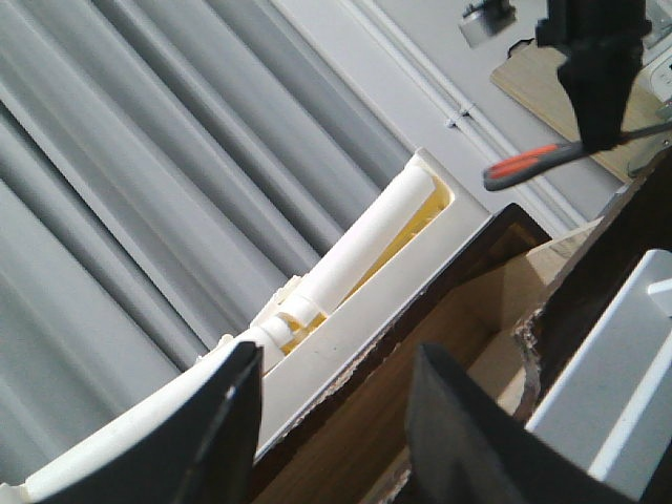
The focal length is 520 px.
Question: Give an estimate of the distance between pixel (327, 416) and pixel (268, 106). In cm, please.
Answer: 82.2 centimeters

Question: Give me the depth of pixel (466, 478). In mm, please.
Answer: 76 millimeters

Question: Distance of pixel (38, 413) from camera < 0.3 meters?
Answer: no

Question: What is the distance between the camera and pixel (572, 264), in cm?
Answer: 20.9 centimeters

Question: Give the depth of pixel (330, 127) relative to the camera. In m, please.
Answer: 1.066 meters

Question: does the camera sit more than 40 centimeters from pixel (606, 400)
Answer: no

